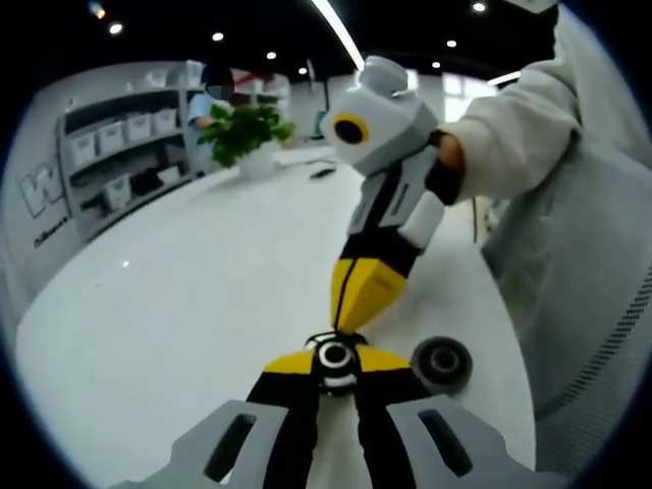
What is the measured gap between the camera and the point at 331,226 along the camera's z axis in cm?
31.7

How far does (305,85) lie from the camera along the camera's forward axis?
3.844 meters

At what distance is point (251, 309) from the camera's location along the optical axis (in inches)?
7.28

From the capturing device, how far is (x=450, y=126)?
0.141 meters

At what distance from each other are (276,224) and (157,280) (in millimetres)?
209

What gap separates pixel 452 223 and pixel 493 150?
0.179 m

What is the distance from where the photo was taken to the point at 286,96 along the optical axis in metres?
3.644

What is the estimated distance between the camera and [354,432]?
0.091m

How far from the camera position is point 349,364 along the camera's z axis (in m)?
0.112

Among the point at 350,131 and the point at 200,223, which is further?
the point at 200,223

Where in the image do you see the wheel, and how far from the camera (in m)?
(336,357), 0.120 m

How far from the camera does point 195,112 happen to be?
1.078m

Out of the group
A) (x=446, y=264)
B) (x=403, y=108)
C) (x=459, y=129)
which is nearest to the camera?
(x=403, y=108)

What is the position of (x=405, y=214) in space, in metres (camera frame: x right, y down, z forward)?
(0.042, -0.020, 0.116)

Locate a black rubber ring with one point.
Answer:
[328,337]

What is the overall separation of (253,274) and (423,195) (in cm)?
19.2

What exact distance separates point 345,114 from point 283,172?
26.85 inches

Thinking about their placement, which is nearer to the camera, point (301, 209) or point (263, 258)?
point (263, 258)

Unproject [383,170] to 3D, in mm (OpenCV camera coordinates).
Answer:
(43, -65, 165)
